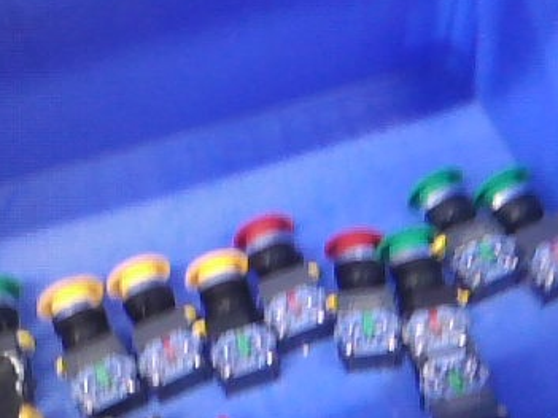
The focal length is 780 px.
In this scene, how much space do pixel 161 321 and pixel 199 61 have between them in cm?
16.4

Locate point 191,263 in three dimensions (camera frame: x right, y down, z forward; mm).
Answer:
(-54, 33, 482)

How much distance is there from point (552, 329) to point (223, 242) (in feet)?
0.659

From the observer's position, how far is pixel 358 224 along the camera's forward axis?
48.7 centimetres

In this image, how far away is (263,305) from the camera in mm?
440

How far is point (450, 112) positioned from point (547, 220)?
4.76 inches

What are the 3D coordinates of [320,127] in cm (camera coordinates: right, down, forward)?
(2.8, -5.6, 53.4)

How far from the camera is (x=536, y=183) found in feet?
1.568

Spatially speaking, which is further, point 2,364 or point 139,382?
point 139,382

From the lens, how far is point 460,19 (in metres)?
0.514

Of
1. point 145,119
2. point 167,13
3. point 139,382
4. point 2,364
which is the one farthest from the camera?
point 145,119

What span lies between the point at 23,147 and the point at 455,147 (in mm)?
280

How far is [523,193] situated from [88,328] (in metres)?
0.260

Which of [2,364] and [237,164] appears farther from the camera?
[237,164]

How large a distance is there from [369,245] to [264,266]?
6.2 cm

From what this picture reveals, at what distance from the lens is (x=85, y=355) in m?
0.423

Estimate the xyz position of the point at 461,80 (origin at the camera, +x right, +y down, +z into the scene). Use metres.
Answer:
(0.127, -0.090, 0.542)

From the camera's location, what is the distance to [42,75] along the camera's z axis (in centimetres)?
45.8

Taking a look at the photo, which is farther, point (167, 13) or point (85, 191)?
point (85, 191)

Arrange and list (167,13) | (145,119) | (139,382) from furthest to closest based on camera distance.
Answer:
1. (145,119)
2. (167,13)
3. (139,382)

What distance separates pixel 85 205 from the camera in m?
0.511

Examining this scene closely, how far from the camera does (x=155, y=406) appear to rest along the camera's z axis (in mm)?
431

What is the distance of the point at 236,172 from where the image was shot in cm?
51.9
